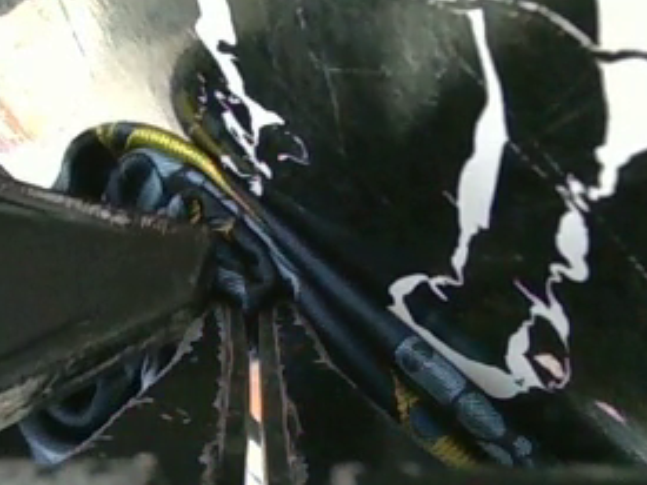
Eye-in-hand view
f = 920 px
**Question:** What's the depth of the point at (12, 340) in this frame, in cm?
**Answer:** Approx. 11.7 cm

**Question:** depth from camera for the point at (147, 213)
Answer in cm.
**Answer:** Approx. 13.0 cm

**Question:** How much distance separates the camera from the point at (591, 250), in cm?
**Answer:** Approx. 7.6 cm

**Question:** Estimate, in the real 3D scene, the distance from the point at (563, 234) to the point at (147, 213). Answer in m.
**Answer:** Approx. 0.069 m

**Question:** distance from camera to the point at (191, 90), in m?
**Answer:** Approx. 0.121 m

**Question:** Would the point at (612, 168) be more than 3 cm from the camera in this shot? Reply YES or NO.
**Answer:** YES

